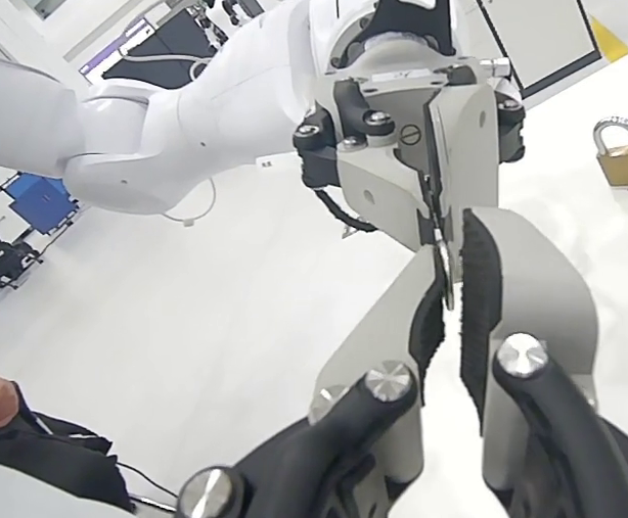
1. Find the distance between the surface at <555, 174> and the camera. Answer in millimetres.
433 millimetres
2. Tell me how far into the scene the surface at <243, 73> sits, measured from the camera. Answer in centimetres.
37.4 centimetres
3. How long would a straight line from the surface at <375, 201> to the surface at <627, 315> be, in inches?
8.6 inches
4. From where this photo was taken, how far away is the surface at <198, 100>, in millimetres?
405 millimetres
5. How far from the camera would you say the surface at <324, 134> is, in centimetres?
20.0 centimetres
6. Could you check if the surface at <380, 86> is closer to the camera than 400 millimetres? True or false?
True
